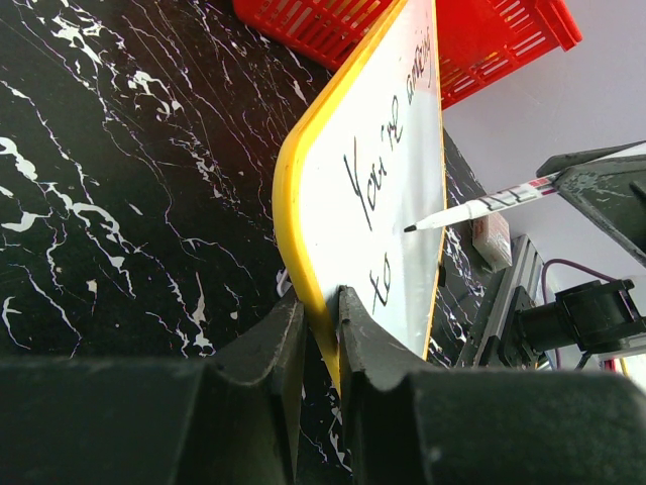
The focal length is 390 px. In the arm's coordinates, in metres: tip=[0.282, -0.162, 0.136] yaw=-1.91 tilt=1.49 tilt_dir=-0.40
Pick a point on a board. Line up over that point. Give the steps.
Board: pixel (359, 174)
Going straight down, the gripper lands at: (319, 297)
Gap right in the picture ≈ 0.002 m
Gap up in the picture ≈ 0.051 m
Picture right, in the arm's axes = (cos(yaw), sin(yaw)) = (cos(-1.91), sin(-1.91)) = (-0.333, -0.943)
Picture up, in the arm's axes = (-sin(yaw), cos(yaw)) = (0.943, -0.333)
Move = gap right × picture right + gap up × picture up = 0.002 × (-0.333, -0.943) + 0.051 × (0.943, -0.333) = (0.047, -0.019) m
Target = tip + move = (0.282, -0.162) + (0.047, -0.019) = (0.329, -0.181) m
Length of the move = √(0.047² + (-0.019)²) = 0.051 m
Already lined up (within 0.02 m)? 0.051 ≥ 0.02, so no
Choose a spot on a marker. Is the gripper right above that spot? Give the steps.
Marker: pixel (521, 194)
Going straight down, the gripper lands at: (319, 297)
Gap right in the picture ≈ 0.091 m
Gap up in the picture ≈ 0.070 m
Picture right, in the arm's axes = (cos(yaw), sin(yaw)) = (cos(-1.91), sin(-1.91)) = (-0.333, -0.943)
Picture up, in the arm's axes = (-sin(yaw), cos(yaw)) = (0.943, -0.333)
Move = gap right × picture right + gap up × picture up = 0.091 × (-0.333, -0.943) + 0.070 × (0.943, -0.333) = (0.036, -0.109) m
Target = tip + move = (0.282, -0.162) + (0.036, -0.109) = (0.318, -0.271) m
Length of the move = √(0.036² + (-0.109)²) = 0.115 m
Lined up (within 0.02 m)? 0.115 ≥ 0.02, so no
